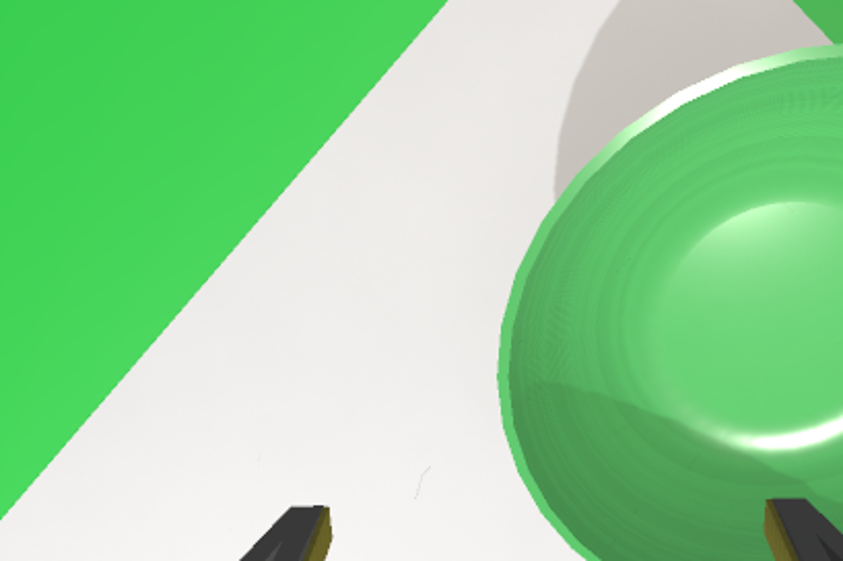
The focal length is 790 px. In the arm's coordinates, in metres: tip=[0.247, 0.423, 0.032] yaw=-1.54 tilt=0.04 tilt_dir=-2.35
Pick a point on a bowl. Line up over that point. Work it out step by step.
Bowl: pixel (827, 326)
Spot straight below the gripper: (529, 261)
Offset right in the image ~ 0.092 m
Offset up in the image ~ -0.039 m
Image right, in the arm's axes = (cos(yaw), sin(yaw)) = (cos(-1.54), sin(-1.54)) = (0.031, -1.000)
Image up, in the arm's axes = (-sin(yaw), cos(yaw)) = (1.000, 0.031)
Move = offset right * image right + offset up * image up = 0.092 * (0.031, -1.000) + (-0.039) * (1.000, 0.031) = (-0.036, -0.093) m
Goal = tip + move = (0.247, 0.423) + (-0.036, -0.093) = (0.211, 0.330) m
Length of the move = sqrt((-0.036)**2 + (-0.093)**2) = 0.100 m
Lined up before the move (within 0.02 m)? 0.100 >= 0.02, so no
